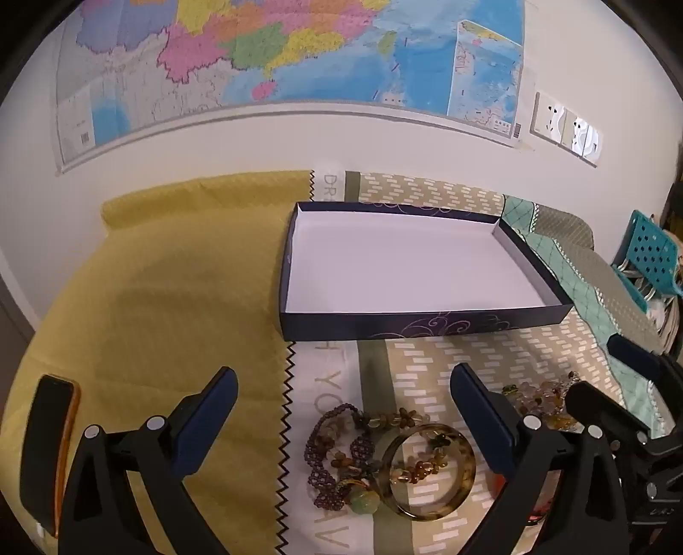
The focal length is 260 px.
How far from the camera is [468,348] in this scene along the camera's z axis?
200 mm

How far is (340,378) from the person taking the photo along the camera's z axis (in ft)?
0.580

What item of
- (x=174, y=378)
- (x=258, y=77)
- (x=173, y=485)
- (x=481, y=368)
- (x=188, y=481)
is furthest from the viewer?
(x=258, y=77)

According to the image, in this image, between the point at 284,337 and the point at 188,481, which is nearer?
the point at 188,481

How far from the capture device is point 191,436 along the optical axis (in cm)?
6.3

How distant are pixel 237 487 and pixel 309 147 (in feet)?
1.348

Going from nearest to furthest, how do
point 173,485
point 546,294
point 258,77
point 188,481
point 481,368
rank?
point 173,485
point 188,481
point 481,368
point 546,294
point 258,77

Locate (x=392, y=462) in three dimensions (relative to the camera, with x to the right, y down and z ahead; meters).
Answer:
(0.030, 0.101, 0.133)

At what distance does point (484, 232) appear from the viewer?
344 mm

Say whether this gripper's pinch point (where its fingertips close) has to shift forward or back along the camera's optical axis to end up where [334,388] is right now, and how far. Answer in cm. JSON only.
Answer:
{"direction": "forward", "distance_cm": 4.0}

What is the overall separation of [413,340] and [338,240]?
14.7cm

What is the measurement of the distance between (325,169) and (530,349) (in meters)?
0.360

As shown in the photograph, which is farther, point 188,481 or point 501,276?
point 501,276

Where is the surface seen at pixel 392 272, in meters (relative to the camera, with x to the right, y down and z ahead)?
(0.050, -0.023, 0.260)

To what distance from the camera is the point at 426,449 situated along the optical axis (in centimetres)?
13.9

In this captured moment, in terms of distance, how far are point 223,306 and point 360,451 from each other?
164mm

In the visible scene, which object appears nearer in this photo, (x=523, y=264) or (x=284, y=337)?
(x=284, y=337)

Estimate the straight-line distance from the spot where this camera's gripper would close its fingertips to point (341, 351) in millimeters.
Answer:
63

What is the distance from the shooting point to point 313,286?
238mm

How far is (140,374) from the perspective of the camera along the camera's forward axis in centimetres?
15.5

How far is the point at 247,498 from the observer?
10.9cm

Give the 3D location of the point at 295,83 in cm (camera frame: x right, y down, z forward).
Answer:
(-6.6, -30.2, 27.9)

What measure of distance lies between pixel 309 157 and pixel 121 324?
1.108 feet

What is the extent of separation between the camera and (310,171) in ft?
1.189

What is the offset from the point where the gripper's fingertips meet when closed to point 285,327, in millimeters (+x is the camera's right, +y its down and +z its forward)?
(-41, -12, 53)

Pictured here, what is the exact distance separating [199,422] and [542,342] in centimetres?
28.2

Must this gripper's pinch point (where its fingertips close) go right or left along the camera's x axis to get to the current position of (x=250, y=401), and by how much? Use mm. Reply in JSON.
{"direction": "left", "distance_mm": 61}
